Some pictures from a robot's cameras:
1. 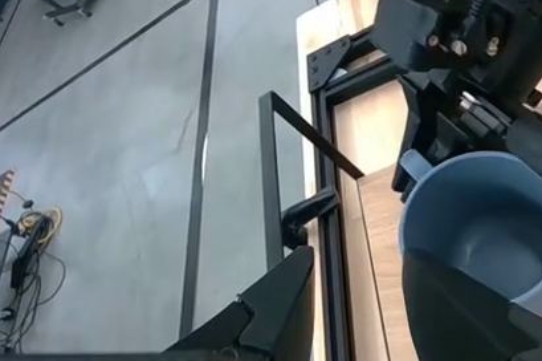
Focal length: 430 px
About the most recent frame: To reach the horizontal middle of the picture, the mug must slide left.
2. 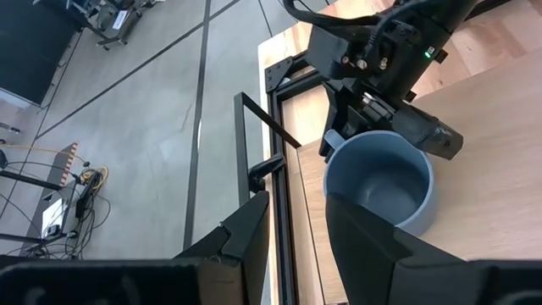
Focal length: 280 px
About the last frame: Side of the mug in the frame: right.
